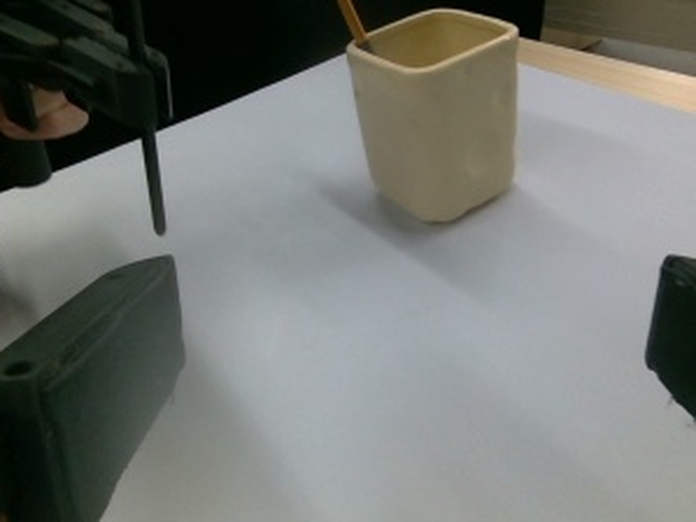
How long is the beige cup @ column 434, row 75 from one end to the other?
A) 7 centimeters
B) 29 centimeters
C) 14 centimeters
D) 61 centimeters
C
Compute the depth of the beige cup @ column 434, row 75 in camera coordinates.
A) 26 centimeters
B) 109 centimeters
C) 68 centimeters
D) 42 centimeters
A
Before I do anything, I need to know how wide the beige cup @ column 434, row 75 is.
A) 24 centimeters
B) 15 centimeters
C) 39 centimeters
D) 10 centimeters
D
